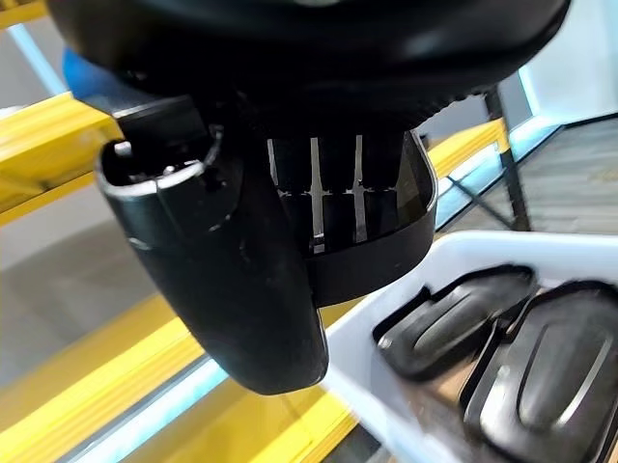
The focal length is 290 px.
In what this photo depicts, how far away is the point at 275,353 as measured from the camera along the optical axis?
0.07 m

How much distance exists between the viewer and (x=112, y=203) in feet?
0.17

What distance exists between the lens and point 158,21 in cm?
4.0

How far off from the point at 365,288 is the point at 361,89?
2.15 inches

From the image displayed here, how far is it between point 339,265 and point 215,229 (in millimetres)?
37

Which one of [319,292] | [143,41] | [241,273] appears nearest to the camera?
[143,41]

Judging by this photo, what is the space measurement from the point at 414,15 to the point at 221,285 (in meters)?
0.06

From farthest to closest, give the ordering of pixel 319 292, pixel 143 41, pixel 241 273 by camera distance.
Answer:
pixel 319 292
pixel 241 273
pixel 143 41

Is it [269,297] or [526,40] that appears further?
[269,297]

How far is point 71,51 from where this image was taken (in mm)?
47

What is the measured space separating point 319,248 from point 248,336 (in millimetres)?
29

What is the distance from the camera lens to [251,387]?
0.08 metres

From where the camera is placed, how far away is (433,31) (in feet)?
0.14

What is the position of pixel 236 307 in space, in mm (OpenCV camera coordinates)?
(-17, 15, 66)

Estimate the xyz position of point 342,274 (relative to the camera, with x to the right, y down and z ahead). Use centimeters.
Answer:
(0.9, 0.9, 8.2)

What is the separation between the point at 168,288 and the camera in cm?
6.3

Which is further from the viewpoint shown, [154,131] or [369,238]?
[369,238]

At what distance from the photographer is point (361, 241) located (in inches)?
3.42

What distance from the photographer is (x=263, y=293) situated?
2.61 inches

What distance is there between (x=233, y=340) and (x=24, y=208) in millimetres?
611

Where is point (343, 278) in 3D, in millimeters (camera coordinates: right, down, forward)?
(10, 10, 83)

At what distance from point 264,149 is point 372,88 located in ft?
0.08
